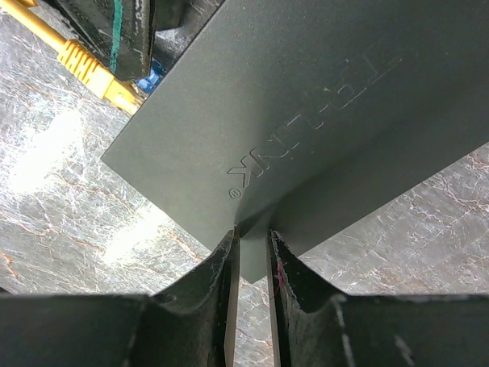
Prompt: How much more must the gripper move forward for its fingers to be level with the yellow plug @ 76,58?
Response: 0.045 meters.

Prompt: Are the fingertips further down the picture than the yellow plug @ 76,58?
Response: Yes.

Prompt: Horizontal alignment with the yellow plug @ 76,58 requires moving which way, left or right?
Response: Left.

